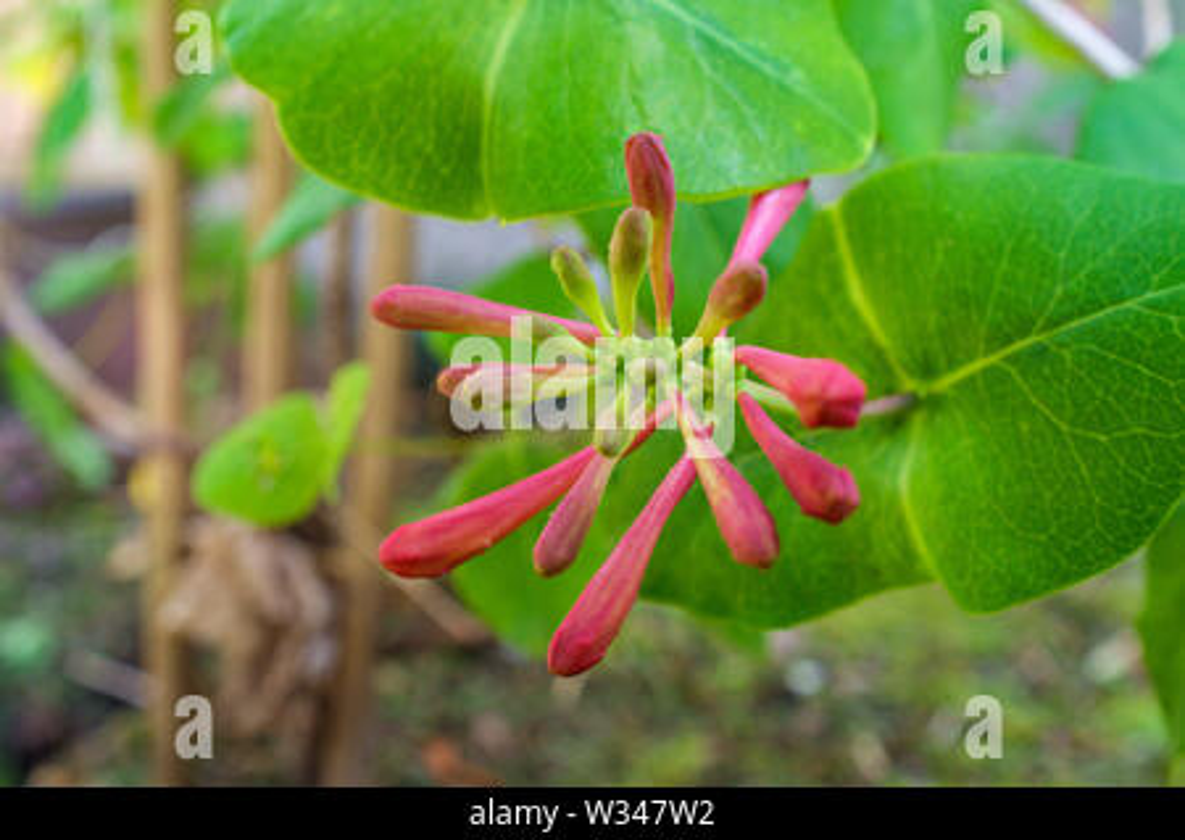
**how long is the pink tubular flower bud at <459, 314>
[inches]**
approximately 1.2 in

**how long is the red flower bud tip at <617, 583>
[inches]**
approximately 1.3 in

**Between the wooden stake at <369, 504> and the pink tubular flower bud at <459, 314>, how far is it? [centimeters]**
approximately 33.5 cm

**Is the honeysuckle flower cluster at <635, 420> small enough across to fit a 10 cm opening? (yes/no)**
yes

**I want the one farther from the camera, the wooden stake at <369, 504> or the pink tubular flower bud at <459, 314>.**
the wooden stake

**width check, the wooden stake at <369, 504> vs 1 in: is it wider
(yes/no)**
no

